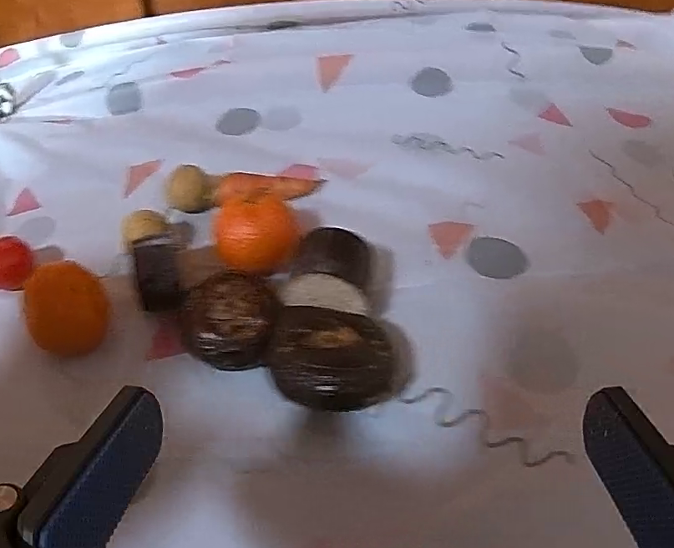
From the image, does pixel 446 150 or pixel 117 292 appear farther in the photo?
pixel 446 150

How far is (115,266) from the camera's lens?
23.9 centimetres

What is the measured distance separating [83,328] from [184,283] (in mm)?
52

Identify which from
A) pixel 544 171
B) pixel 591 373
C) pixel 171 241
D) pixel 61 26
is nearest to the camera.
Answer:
pixel 591 373

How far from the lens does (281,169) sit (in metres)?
0.292

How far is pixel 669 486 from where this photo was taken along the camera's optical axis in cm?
6.6

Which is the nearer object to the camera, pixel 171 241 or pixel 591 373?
pixel 591 373

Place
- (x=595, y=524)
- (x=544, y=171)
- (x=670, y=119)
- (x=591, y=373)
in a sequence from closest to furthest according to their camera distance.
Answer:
(x=595, y=524), (x=591, y=373), (x=544, y=171), (x=670, y=119)

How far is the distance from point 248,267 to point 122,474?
136 millimetres

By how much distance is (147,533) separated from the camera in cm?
14.5

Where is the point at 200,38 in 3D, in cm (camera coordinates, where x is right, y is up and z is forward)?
(-13.2, 21.9, 43.9)

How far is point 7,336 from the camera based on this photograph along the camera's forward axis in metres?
0.206

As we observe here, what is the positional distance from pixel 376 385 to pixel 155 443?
0.078 meters

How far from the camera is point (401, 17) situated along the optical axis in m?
0.441

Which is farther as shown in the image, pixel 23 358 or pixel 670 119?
pixel 670 119

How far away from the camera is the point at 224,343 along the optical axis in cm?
18.3

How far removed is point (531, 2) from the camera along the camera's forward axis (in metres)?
0.434

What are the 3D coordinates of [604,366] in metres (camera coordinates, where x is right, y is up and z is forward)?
(0.104, -0.038, 0.180)

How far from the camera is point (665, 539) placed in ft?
0.212

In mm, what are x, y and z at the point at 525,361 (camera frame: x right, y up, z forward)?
(72, -34, 187)

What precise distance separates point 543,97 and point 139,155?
0.934 feet

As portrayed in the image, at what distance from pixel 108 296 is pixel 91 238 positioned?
49mm

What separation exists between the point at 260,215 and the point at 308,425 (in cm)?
9.1
